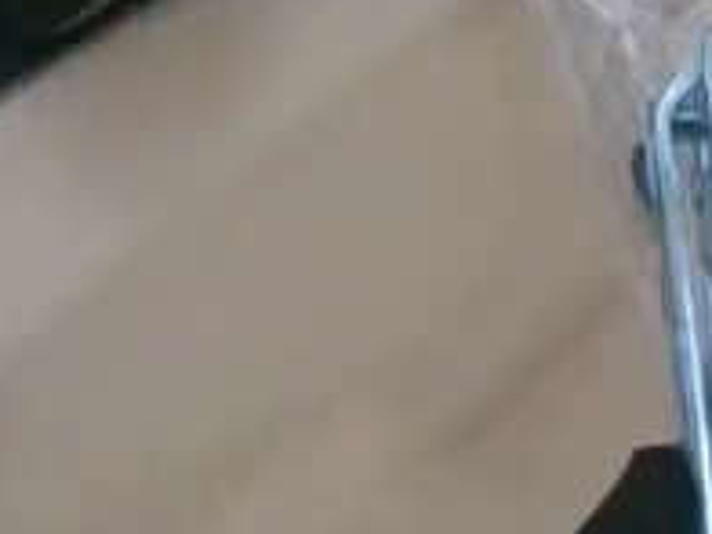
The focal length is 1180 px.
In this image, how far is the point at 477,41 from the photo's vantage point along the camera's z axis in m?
0.219

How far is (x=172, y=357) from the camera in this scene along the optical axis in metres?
0.186

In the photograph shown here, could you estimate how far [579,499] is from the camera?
0.167 metres

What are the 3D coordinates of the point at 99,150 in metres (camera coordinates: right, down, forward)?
(-0.041, -0.019, 0.210)

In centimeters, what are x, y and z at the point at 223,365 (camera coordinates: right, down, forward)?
(-1.9, 1.5, 18.4)

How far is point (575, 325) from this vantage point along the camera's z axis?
183 mm

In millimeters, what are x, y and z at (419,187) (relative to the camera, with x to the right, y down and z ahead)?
(11, -13, 201)

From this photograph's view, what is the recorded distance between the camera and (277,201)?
0.658ft

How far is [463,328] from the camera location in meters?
0.185

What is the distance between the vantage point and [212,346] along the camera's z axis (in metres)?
0.186

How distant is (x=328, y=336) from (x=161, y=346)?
0.025 meters

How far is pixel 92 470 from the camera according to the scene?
17.7cm

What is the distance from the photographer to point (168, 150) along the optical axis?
20.9cm

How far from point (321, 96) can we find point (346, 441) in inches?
2.64

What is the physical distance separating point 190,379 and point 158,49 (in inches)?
2.71
